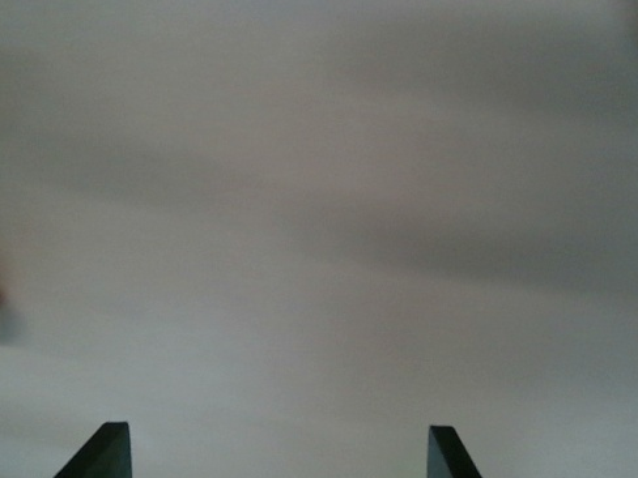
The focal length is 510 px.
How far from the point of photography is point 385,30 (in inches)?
10.19

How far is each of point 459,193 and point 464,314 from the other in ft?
0.30

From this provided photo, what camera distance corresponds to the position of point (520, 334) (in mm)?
344

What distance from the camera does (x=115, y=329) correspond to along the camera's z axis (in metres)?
0.41

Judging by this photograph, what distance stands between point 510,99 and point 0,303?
41.1cm

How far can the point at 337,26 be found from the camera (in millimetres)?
262

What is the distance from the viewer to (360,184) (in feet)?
1.00

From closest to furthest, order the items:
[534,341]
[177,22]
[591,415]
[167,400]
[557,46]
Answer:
[557,46]
[177,22]
[534,341]
[591,415]
[167,400]

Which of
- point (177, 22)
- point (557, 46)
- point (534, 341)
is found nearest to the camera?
point (557, 46)

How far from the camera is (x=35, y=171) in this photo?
0.34m

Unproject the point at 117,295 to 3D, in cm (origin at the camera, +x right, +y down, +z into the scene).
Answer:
(-15.5, 4.4, 38.6)

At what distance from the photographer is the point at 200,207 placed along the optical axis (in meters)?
0.33

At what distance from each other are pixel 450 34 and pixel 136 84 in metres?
0.18

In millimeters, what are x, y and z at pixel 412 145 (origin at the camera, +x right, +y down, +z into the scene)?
(53, -53, 288)

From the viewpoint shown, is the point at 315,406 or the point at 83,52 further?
the point at 315,406

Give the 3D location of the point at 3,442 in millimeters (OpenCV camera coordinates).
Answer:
(-336, 216, 526)

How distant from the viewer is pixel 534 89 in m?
0.26

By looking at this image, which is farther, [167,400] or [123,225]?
[167,400]

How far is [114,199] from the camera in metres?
0.34

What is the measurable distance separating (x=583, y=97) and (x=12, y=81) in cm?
32.6

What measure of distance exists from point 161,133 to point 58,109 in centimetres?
6.7

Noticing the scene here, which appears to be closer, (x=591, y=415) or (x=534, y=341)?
(x=534, y=341)

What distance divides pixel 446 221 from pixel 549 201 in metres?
0.06
